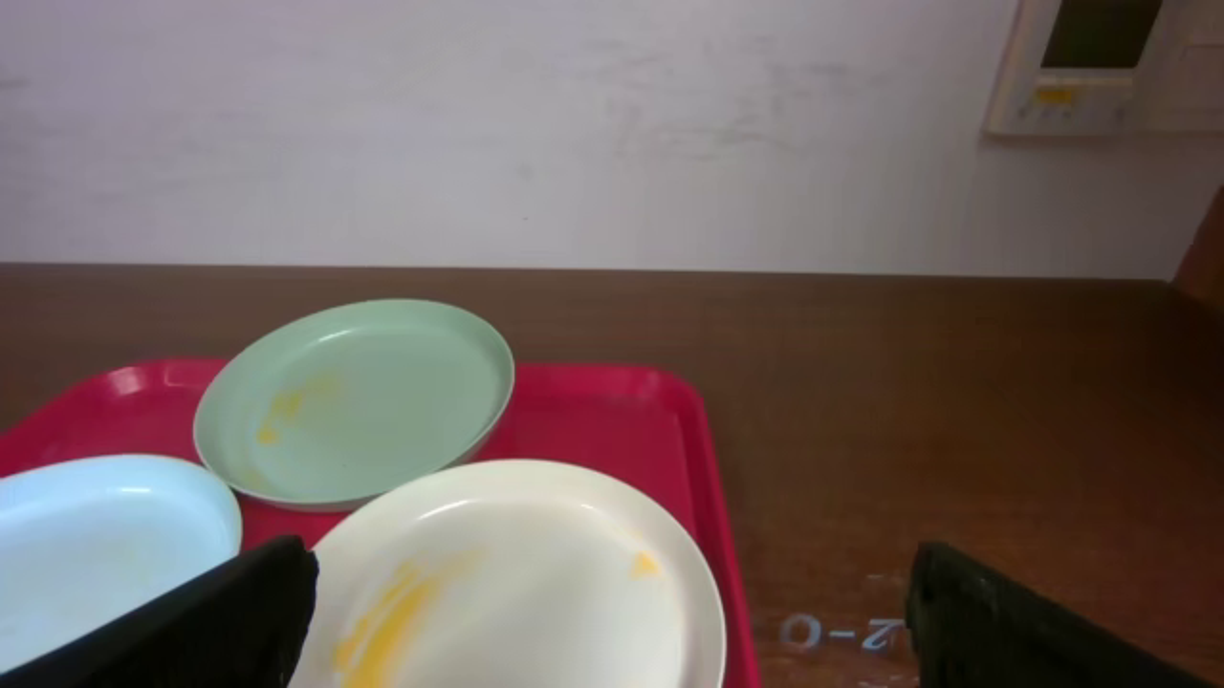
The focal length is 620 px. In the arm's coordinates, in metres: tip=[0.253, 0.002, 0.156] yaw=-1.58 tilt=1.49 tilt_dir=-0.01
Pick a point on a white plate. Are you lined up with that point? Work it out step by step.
White plate: pixel (517, 580)
Spot straight below the gripper: below the picture
Error right in the picture ≈ -0.041 m
Error up in the picture ≈ 0.133 m
Picture right, in the arm's axes = (cos(yaw), sin(yaw)) = (cos(-1.58), sin(-1.58)) = (-0.009, -1.000)
Picture up, in the arm's axes = (-sin(yaw), cos(yaw)) = (1.000, -0.009)
Move = error right × picture right + error up × picture up = -0.041 × (-0.009, -1.000) + 0.133 × (1.000, -0.009) = (0.133, 0.040) m
New position = tip + move = (0.253, 0.002) + (0.133, 0.040) = (0.386, 0.042) m
Length of the move = √(0.133² + 0.040²) = 0.139 m
Lined up (within 0.02 m)? 0.139 ≥ 0.02, so no
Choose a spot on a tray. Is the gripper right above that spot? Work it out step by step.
Tray: pixel (609, 419)
Spot straight below the gripper: below the picture
Error right in the picture ≈ 0.002 m
Error up in the picture ≈ 0.262 m
Picture right, in the arm's axes = (cos(yaw), sin(yaw)) = (cos(-1.58), sin(-1.58)) = (-0.009, -1.000)
Picture up, in the arm's axes = (-sin(yaw), cos(yaw)) = (1.000, -0.009)
Move = error right × picture right + error up × picture up = 0.002 × (-0.009, -1.000) + 0.262 × (1.000, -0.009) = (0.262, -0.004) m
New position = tip + move = (0.253, 0.002) + (0.262, -0.004) = (0.515, -0.002) m
Length of the move = √(0.262² + (-0.004)²) = 0.262 m
Lined up (within 0.02 m)? 0.262 ≥ 0.02, so no
